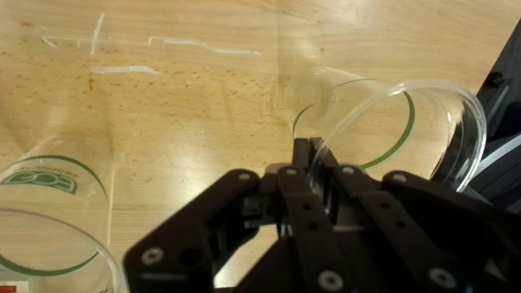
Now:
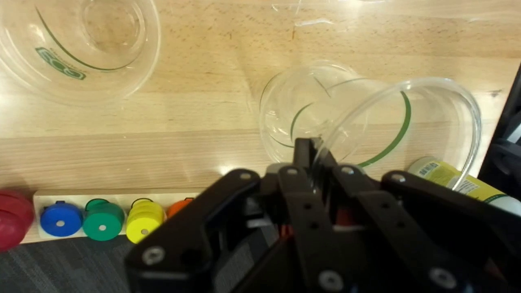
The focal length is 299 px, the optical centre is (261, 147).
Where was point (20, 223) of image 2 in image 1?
out of view
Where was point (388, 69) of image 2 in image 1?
[251, 130]
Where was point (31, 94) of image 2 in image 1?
out of view
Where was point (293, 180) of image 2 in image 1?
on the gripper
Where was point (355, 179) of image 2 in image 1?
on the gripper
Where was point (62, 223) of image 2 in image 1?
out of view
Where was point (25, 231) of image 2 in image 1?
out of view
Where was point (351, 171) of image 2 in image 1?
on the gripper
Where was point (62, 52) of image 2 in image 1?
out of view
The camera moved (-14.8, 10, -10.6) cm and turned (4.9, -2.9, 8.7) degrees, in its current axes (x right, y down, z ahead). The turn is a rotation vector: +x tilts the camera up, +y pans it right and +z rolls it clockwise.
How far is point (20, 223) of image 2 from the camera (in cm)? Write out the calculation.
In image 1: out of view, so can't triangulate
Estimated depth ≈ 28.0 cm
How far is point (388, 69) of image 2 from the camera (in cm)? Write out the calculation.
In image 1: (251, 130)
Lens distortion: small
Without the rotation = (251, 130) rotated by (-4.9, 2.9, -8.7) degrees = (266, 156)
Parallax in x = 266 - 388 = -122 px
Pixels from centre = 266 - 261 = 5 px
Depth = (focal length · move right - pixels from centre · move ahead) / parallax = (299 · (-14.8) - 5 · (-10.6)) / (-122) = (-4425.2 - (-53)) / (-122) = -4372.2 / (-122) = 35.8 cm
